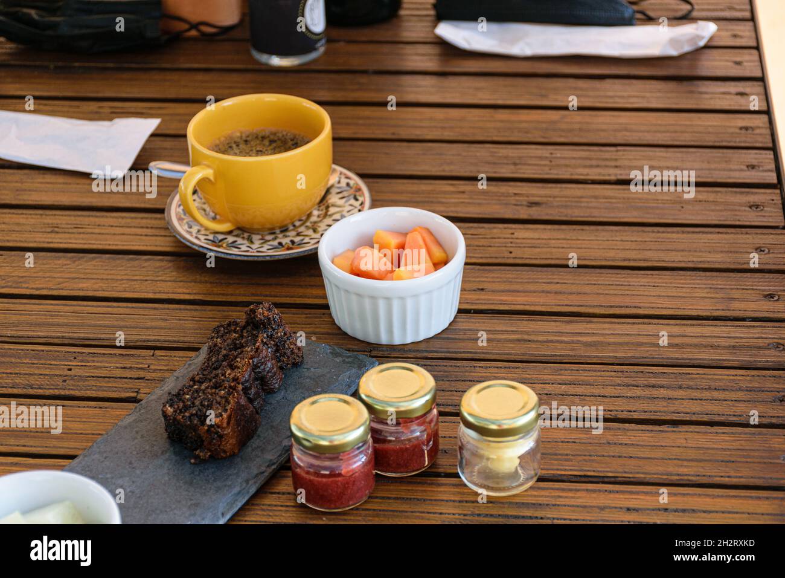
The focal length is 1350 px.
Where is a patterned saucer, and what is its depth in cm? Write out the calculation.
Pixel: (279, 240)
Edges: (178, 238), (369, 205)
Span in pixels = √((369 − 178)² + (238 − 205)²) = 194 px
Physical span ≈ 13.6 cm
Depth = focal length × physical span / span in pixels = 1350 × 13.6 / 194 = 94.6 cm
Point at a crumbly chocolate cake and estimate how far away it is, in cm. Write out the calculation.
Pixel: (232, 383)
Edges: (187, 447), (279, 314)
Span in pixels = √((279 − 187)² + (447 − 314)²) = 162 px
Physical span ≈ 9.4 cm
Depth = focal length × physical span / span in pixels = 1350 × 9.4 / 162 = 78.3 cm
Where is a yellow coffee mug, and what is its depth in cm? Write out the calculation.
Pixel: (258, 176)
Edges: (182, 203), (331, 124)
Span in pixels = √((331 − 182)² + (203 − 124)²) = 169 px
Physical span ≈ 11.5 cm
Depth = focal length × physical span / span in pixels = 1350 × 11.5 / 169 = 91.9 cm
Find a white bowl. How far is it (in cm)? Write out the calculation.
Pixel: (392, 297)
Edges: (319, 257), (457, 300)
Span in pixels = √((457 − 319)² + (300 − 257)²) = 145 px
Physical span ≈ 9.1 cm
Depth = focal length × physical span / span in pixels = 1350 × 9.1 / 145 = 84.7 cm
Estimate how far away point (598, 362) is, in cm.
84.4
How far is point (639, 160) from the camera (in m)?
1.05
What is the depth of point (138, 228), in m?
0.98
